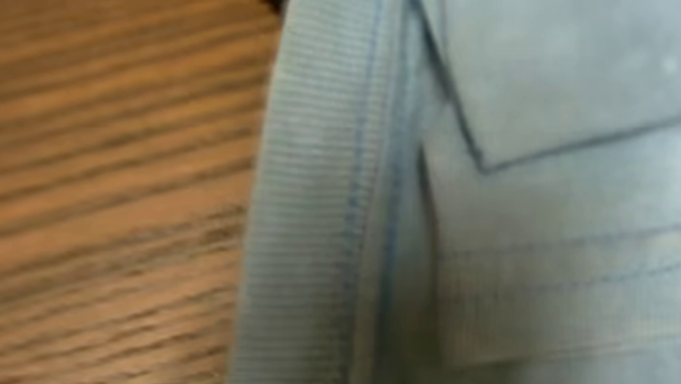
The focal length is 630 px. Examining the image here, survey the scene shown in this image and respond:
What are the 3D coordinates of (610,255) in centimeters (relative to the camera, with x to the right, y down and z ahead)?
(3.9, 0.9, 9.2)

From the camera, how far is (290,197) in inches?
3.76

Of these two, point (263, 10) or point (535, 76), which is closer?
point (535, 76)

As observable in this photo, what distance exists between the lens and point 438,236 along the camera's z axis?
9.6cm

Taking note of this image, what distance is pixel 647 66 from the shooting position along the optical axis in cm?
9.3

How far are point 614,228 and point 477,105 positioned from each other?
0.027 metres

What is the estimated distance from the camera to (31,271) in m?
0.101

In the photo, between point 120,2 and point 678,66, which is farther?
point 120,2

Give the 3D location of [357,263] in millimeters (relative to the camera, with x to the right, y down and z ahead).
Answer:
(2, 11, 94)

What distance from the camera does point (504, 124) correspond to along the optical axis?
9.3 centimetres

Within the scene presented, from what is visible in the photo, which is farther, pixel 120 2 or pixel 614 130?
pixel 120 2

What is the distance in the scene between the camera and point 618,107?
0.092 meters

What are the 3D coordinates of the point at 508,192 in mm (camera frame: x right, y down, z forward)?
(25, 0, 95)

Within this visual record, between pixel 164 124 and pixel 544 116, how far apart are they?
0.063m

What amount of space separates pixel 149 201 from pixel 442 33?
0.182ft

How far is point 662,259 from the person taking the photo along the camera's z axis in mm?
92

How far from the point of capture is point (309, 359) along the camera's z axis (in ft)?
0.298

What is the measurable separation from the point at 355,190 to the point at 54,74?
0.193ft

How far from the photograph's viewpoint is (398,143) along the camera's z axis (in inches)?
3.90

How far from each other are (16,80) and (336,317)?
0.232 feet
